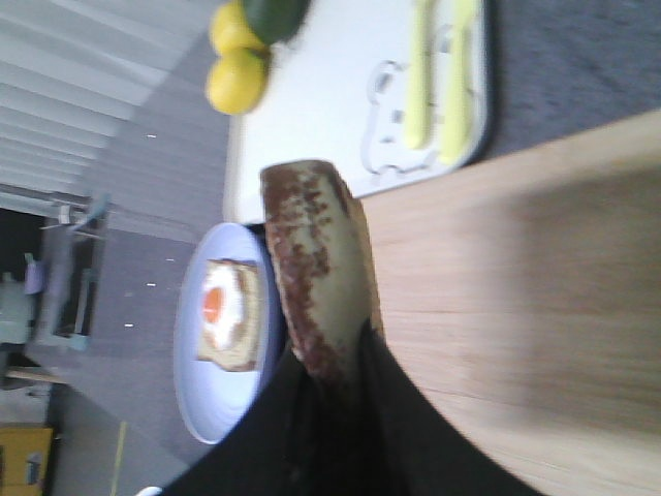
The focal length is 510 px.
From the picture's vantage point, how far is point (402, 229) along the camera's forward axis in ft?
1.15

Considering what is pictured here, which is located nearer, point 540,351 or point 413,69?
point 540,351

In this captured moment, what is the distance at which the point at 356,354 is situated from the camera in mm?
99

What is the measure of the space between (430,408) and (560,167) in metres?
0.21

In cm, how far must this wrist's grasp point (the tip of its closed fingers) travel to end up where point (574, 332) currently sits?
16.6

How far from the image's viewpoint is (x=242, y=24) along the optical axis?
0.57m

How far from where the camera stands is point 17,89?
1077 millimetres

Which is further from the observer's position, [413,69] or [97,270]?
[97,270]

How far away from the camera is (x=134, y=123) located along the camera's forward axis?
3.769ft

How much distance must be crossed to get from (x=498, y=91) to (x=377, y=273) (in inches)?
5.66

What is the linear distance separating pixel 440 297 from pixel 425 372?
47mm

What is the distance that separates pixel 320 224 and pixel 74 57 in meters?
0.99

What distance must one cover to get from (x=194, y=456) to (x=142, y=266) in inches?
16.02

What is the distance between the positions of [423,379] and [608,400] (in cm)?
10.9

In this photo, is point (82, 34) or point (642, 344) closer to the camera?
point (642, 344)

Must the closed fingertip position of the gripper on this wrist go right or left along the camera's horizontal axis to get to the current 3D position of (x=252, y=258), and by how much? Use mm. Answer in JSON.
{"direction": "left", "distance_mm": 82}

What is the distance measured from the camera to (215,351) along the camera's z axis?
1.746ft

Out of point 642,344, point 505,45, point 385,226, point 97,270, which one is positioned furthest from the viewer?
point 97,270

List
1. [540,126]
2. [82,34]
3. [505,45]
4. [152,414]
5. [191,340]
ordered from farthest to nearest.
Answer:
[82,34] > [152,414] > [191,340] > [505,45] > [540,126]

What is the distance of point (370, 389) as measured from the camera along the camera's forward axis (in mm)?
88

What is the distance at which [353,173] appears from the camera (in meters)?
0.43

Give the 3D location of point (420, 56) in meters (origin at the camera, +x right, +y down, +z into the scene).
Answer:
(0.069, -0.132, 0.375)

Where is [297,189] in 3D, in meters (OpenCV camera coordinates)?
(-0.006, -0.010, 0.108)

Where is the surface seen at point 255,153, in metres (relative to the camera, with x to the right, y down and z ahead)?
(-0.085, -0.097, 0.601)

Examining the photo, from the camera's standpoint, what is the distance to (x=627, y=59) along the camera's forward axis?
0.851ft

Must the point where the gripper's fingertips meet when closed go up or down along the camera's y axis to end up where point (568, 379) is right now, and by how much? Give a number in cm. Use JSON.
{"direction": "down", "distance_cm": 3.5}

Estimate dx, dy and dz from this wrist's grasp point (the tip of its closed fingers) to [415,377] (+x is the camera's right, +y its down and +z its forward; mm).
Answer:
(52, 56, 199)
